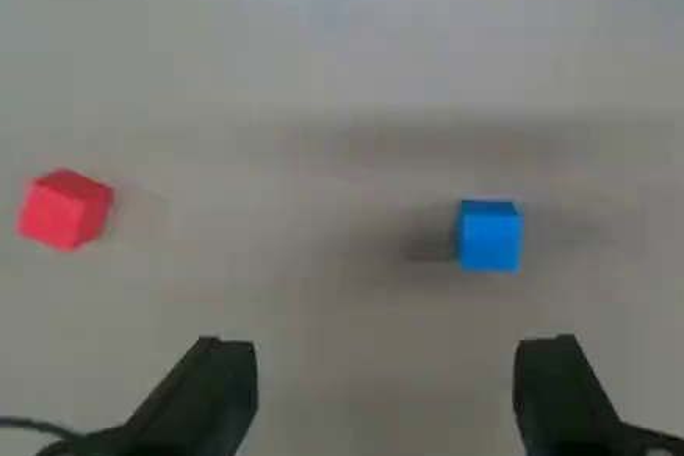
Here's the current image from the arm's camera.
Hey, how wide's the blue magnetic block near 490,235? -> 3.9 cm.
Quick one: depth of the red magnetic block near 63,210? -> 36.0 cm.
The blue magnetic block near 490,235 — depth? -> 37.0 cm.
